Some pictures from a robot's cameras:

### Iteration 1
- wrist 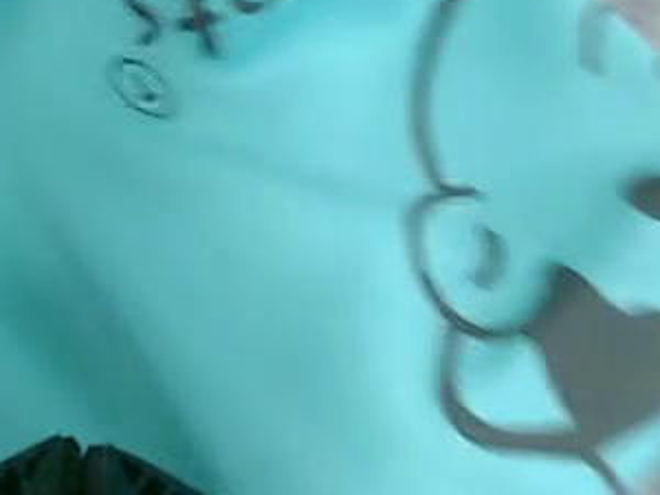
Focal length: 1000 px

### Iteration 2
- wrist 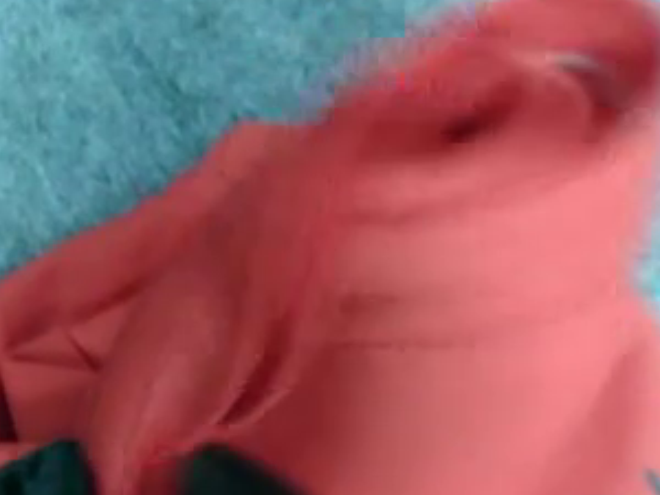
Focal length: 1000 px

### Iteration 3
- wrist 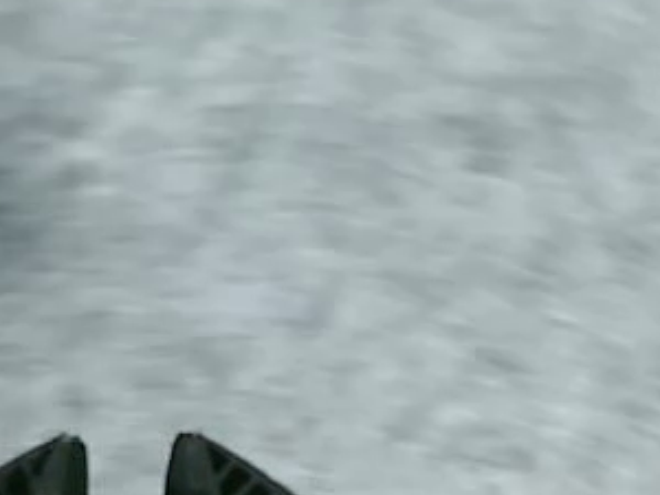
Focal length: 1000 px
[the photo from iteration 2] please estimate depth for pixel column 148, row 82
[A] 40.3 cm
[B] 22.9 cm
[B] 22.9 cm
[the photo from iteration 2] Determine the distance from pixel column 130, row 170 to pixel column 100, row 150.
0.8 cm
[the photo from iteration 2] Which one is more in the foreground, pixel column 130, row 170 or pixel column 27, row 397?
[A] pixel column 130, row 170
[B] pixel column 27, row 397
[B] pixel column 27, row 397
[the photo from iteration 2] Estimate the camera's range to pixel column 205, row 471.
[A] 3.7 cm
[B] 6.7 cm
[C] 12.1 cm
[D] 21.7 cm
[C] 12.1 cm
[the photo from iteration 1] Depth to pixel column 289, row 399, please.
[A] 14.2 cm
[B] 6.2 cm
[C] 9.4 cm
[A] 14.2 cm
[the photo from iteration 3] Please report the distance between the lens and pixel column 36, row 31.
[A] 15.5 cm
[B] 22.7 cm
[A] 15.5 cm
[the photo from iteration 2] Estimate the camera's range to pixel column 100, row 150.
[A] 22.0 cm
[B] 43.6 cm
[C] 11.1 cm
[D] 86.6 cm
[A] 22.0 cm
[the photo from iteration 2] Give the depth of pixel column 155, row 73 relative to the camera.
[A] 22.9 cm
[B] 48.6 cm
[A] 22.9 cm
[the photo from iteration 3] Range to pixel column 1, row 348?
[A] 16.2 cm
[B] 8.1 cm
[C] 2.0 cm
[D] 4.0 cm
[A] 16.2 cm
